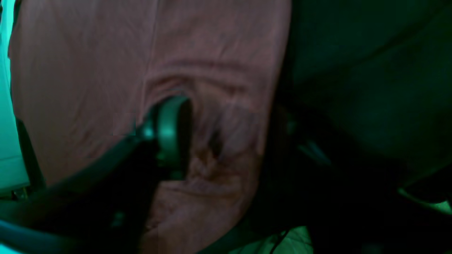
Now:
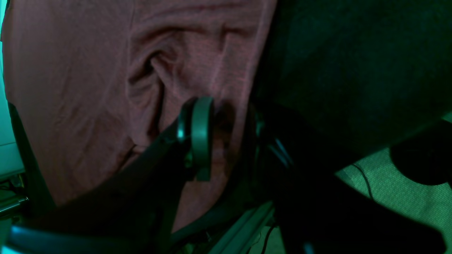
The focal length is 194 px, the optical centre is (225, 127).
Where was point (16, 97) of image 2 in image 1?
[24, 114]
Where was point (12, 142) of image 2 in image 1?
[17, 156]
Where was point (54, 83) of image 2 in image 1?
[67, 107]
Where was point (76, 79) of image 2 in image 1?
[90, 106]
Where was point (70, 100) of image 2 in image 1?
[82, 124]
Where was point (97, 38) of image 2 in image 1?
[114, 73]
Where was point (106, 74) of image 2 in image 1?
[121, 105]
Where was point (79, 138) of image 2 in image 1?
[90, 160]
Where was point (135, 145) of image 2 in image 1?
hidden
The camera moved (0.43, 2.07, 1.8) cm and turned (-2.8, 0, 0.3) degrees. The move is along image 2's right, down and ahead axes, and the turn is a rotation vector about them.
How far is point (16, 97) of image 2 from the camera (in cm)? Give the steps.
Same point in image 1: (24, 114)
Lens distortion: too large to triangulate
Depth by eye ~ 46.6 cm
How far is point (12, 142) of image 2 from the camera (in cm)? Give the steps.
Same point in image 1: (17, 156)
Lens distortion: too large to triangulate
Depth by eye ~ 62.6 cm
